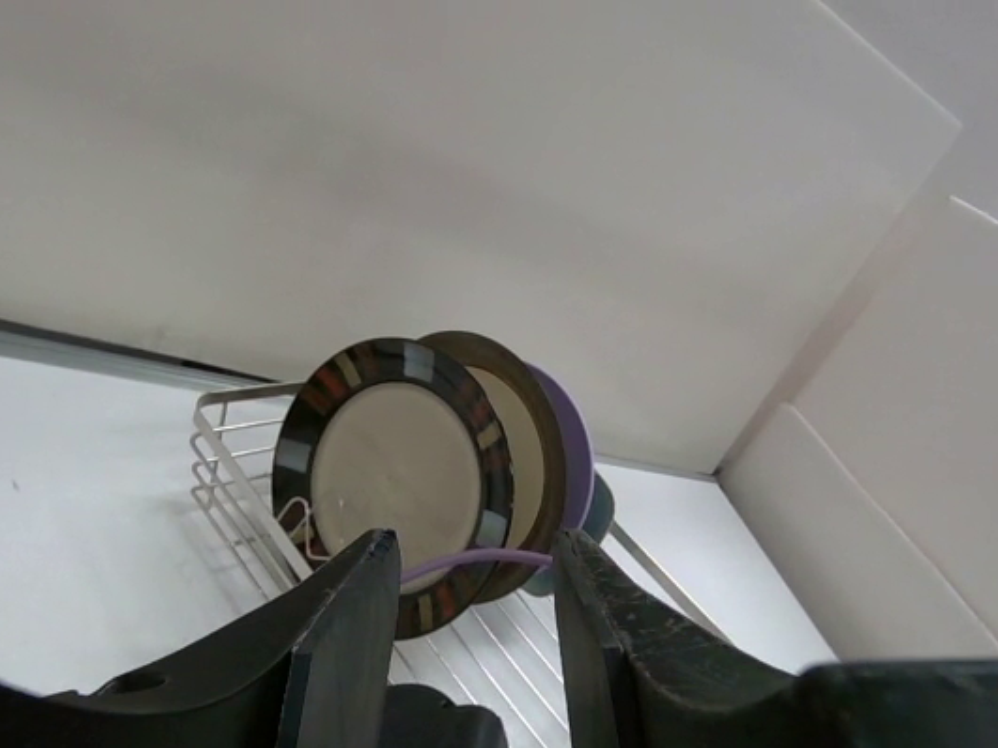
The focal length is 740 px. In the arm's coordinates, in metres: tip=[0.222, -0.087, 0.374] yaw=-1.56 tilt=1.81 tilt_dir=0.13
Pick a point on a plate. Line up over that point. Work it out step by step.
Plate: pixel (393, 442)
Spot straight below the gripper: below the image
Offset right in the image: about 0.026 m
Offset up in the image: about 0.344 m
Image right, in the arm's axes = (cos(yaw), sin(yaw)) = (cos(-1.56), sin(-1.56)) = (0.011, -1.000)
Image up, in the arm's axes = (-sin(yaw), cos(yaw)) = (1.000, 0.011)
Move = offset right * image right + offset up * image up = 0.026 * (0.011, -1.000) + 0.344 * (1.000, 0.011) = (0.344, -0.022) m
Goal = tip + move = (0.222, -0.087) + (0.344, -0.022) = (0.566, -0.109) m
Distance to move = sqrt(0.344^2 + (-0.022)^2) = 0.345 m
Lined up to begin with (within 0.02 m)? 0.345 >= 0.02, so no
